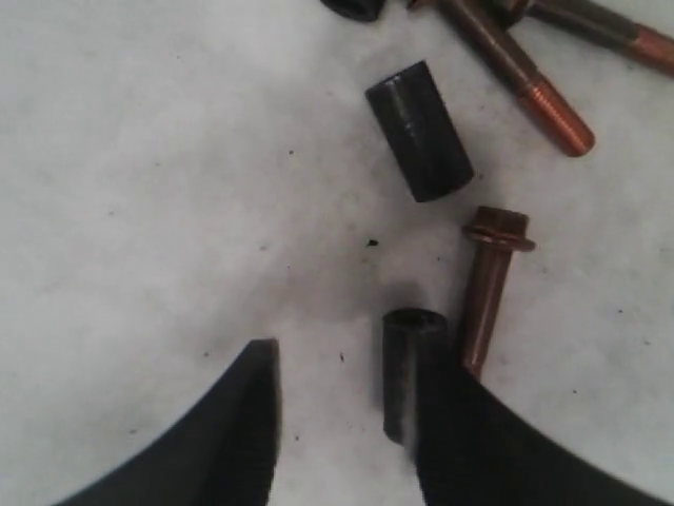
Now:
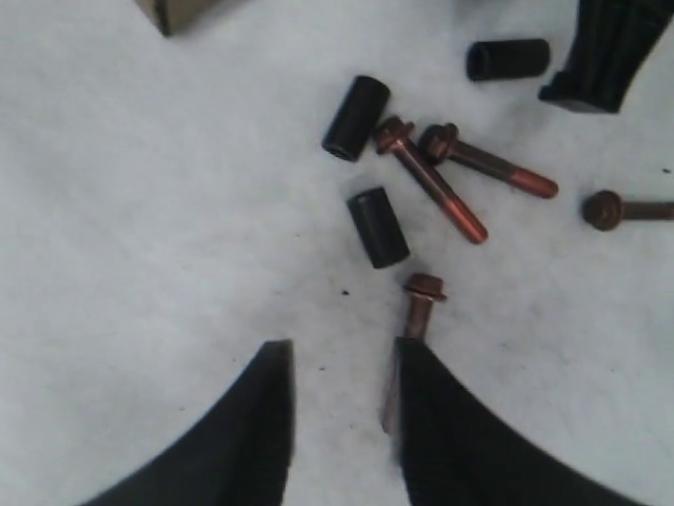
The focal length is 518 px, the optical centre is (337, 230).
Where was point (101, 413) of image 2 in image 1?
out of view
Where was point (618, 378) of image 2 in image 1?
out of view
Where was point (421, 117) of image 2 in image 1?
out of view
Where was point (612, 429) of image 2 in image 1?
out of view
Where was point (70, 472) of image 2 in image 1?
out of view
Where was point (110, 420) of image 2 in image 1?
out of view
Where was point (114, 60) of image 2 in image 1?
out of view
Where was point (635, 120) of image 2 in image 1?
out of view
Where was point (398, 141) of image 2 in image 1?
out of view
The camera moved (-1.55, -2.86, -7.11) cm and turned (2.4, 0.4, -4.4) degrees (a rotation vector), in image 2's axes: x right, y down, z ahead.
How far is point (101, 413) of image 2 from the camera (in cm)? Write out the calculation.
Match in image 1: out of view, so can't triangulate
Depth by eye ≈ 22.4 cm
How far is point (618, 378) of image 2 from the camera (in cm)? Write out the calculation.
Match in image 1: out of view, so can't triangulate
Depth by eye ≈ 27.5 cm
